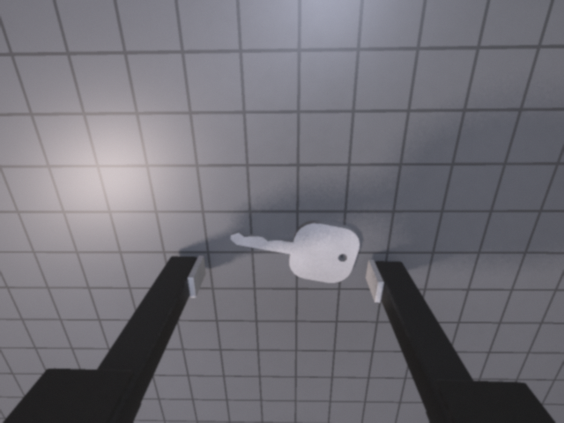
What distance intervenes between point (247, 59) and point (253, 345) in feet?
0.433

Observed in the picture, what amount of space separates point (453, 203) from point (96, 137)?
0.463ft

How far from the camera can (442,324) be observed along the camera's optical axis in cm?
14.8

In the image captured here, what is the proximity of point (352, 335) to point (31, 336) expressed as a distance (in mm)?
164

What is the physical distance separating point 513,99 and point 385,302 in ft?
0.278

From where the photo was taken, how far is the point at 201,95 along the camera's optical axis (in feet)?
0.354

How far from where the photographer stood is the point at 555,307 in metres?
0.142

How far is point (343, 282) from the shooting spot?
139 millimetres

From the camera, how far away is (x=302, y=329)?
151 millimetres

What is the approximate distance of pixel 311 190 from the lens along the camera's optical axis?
0.122m

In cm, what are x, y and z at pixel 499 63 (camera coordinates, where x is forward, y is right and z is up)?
(10.2, 7.3, 5.0)

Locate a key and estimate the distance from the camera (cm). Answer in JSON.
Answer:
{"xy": [312, 249], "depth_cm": 12.9}

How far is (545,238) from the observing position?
0.419 ft

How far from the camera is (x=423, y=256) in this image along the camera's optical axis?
13.3 cm

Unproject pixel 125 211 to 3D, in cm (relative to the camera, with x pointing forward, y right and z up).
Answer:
(12.7, -6.5, 0.0)
